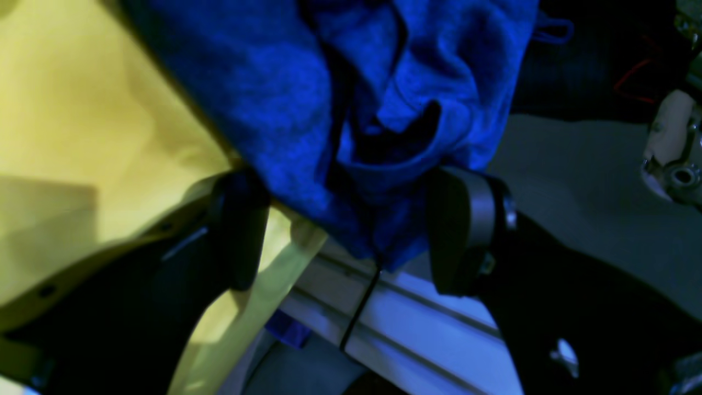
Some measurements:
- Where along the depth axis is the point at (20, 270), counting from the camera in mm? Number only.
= 63
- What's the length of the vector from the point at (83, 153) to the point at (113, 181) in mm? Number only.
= 9
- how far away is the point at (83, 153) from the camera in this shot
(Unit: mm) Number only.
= 67
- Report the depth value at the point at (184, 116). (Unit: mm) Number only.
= 80
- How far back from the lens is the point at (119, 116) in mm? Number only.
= 70
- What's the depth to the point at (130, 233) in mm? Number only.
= 79
